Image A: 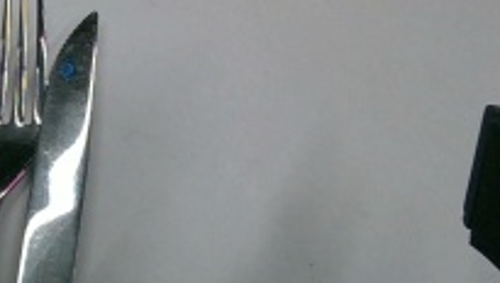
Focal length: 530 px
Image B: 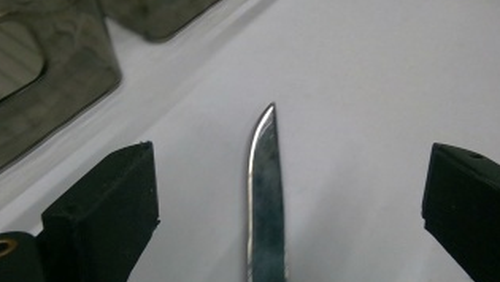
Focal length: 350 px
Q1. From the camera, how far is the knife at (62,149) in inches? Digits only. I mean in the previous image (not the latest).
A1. 5.7

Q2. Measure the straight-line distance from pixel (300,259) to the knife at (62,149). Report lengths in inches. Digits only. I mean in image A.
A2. 2.8

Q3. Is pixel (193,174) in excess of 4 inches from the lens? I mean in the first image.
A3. yes

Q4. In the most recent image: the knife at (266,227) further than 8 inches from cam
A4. no

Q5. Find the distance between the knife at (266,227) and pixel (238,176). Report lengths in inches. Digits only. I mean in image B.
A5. 1.1

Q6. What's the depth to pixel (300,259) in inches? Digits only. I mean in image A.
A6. 5.9

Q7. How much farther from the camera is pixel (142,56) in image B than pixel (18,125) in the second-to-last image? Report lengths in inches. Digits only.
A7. 2.1

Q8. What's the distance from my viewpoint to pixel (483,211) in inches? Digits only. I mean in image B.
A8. 2.9

